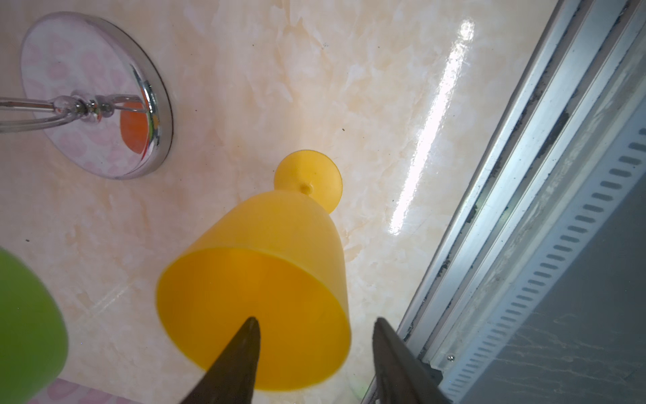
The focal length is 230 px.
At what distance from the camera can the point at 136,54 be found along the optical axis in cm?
21.0

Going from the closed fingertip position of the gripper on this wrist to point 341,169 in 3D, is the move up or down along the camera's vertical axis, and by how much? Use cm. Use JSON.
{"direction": "up", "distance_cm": 8.3}

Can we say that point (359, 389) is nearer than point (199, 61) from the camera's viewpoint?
No

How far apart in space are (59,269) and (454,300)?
581 mm

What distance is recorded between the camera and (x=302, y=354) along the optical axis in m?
0.116

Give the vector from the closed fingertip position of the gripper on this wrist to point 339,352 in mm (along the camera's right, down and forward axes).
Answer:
(12, 10, 4)

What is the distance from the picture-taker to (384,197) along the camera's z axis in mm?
240

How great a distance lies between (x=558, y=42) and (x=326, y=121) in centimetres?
18.8

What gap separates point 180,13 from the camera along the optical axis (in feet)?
0.656

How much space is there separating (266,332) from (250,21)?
228mm

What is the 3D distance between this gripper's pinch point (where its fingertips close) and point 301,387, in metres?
0.034

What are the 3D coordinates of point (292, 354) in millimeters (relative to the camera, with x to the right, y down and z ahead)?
(-11, 75, 118)

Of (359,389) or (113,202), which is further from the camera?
(359,389)

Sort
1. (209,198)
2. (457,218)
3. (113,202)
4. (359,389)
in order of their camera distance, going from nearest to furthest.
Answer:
(457,218) < (209,198) < (113,202) < (359,389)

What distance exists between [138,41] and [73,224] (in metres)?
0.259

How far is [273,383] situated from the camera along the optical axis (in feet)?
0.368

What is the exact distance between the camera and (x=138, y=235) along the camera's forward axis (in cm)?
30.5

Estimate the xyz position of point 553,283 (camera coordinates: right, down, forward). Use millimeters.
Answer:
(264, 84, 249)

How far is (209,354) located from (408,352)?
0.098 m

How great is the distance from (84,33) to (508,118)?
38.3cm

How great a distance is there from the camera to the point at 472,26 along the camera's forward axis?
17.8 centimetres

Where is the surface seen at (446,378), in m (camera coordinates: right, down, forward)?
(0.191, 0.237, 0.325)

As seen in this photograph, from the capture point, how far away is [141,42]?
8.39 inches

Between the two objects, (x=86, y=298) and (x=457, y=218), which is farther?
(x=86, y=298)

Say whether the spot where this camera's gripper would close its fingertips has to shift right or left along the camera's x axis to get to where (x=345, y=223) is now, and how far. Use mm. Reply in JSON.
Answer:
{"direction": "right", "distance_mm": 36}

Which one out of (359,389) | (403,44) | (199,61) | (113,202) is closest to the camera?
(403,44)

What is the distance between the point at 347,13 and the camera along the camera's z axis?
185 mm
